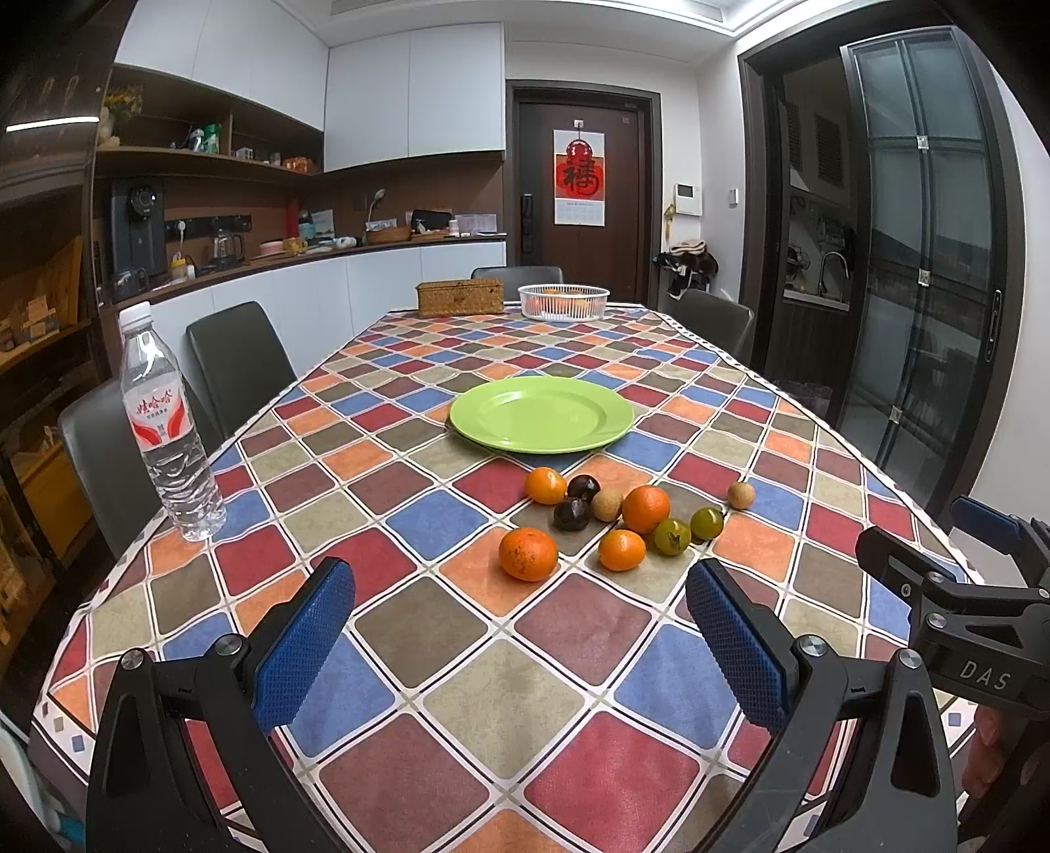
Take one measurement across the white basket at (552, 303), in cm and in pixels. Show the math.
True size ≈ 23.1 cm
Opposite edges: (521, 302), (606, 302)
Apparent size = 606 - 521 = 85 px
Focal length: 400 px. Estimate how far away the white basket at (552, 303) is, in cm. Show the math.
Distance from the camera = focal length · true size / apparent size = 400 · 23.1 / 85 = 108.7 cm
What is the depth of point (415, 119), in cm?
155.8
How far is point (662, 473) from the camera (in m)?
0.391
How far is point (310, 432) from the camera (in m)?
0.482
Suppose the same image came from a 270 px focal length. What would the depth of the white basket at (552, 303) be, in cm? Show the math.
Distance from the camera = focal length · true size / apparent size = 270 · 23.1 / 85 = 73.4 cm
